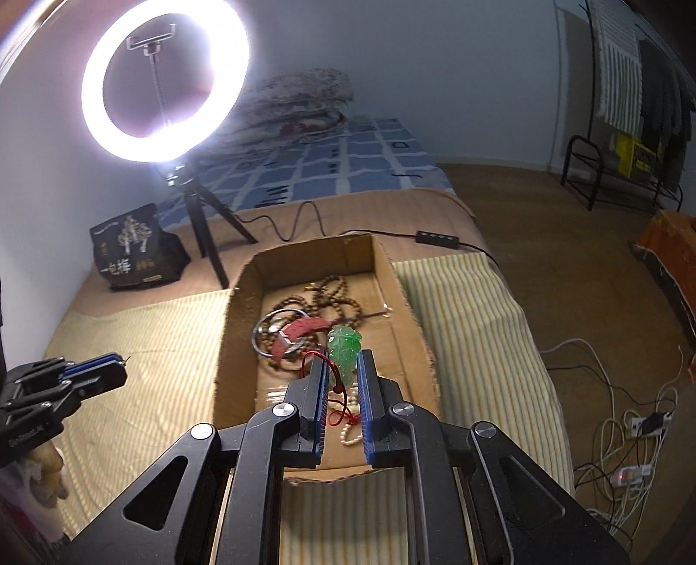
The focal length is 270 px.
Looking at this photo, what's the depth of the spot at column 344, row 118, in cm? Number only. 94.2
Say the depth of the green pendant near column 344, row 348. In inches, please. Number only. 5.1
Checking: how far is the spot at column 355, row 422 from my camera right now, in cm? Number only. 22.1
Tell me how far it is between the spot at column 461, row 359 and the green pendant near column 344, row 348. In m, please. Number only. 0.181
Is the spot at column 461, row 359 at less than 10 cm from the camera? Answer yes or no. no
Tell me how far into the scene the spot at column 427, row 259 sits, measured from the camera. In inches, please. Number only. 14.4
